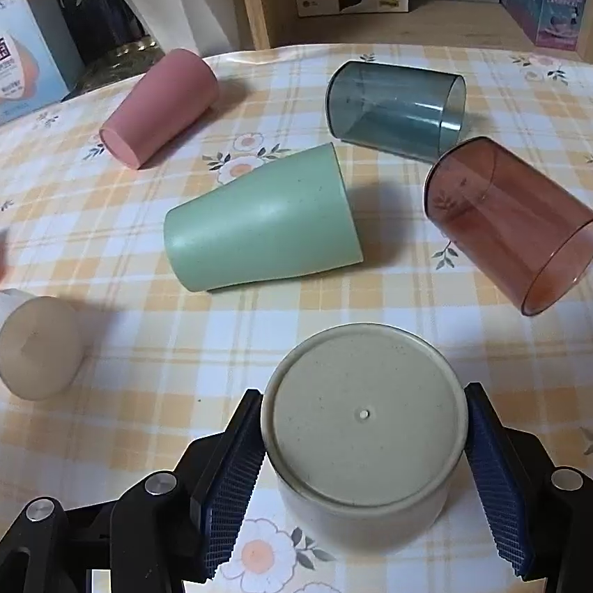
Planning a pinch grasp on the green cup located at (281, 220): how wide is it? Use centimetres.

5.9 cm.

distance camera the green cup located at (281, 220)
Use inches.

8.4 in.

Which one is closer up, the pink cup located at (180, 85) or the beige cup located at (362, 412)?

The beige cup.

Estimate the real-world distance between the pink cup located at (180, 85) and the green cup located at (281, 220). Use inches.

8.3 in.

